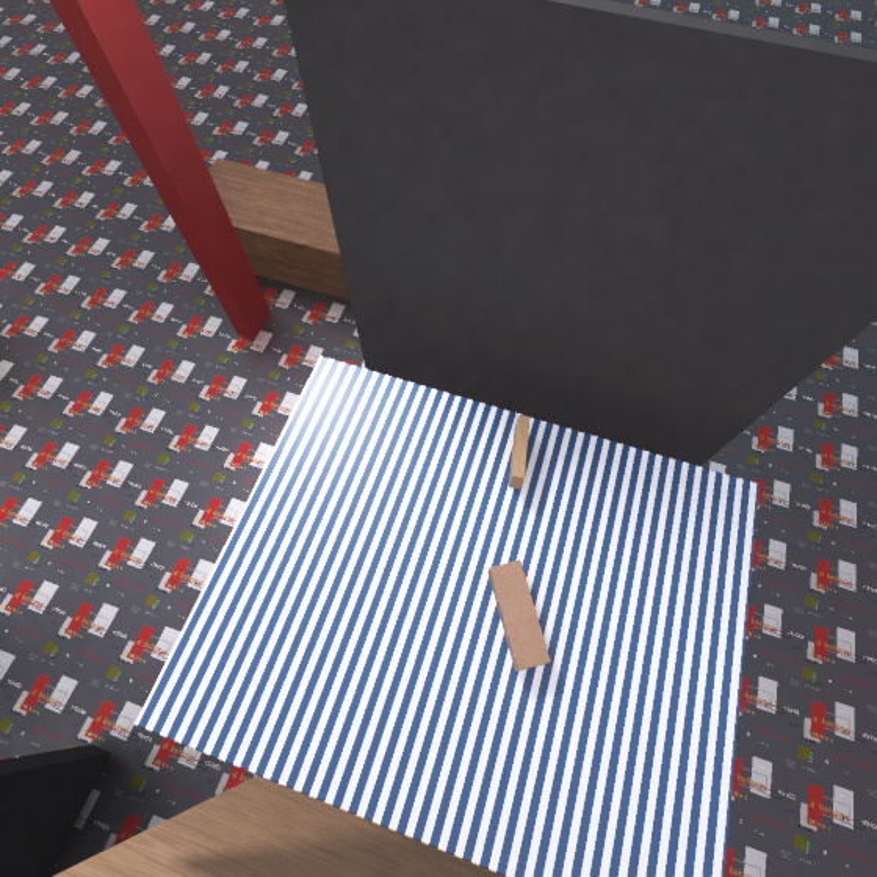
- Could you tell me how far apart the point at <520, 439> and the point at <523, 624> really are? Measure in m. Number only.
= 0.294
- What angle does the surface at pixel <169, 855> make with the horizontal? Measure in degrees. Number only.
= 90
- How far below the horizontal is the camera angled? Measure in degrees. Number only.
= 65
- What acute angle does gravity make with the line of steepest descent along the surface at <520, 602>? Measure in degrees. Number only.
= 90
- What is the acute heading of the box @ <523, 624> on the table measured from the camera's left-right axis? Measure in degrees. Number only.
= 77
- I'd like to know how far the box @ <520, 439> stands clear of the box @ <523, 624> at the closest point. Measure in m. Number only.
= 0.129
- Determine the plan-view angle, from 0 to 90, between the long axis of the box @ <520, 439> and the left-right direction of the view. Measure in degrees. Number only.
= 82
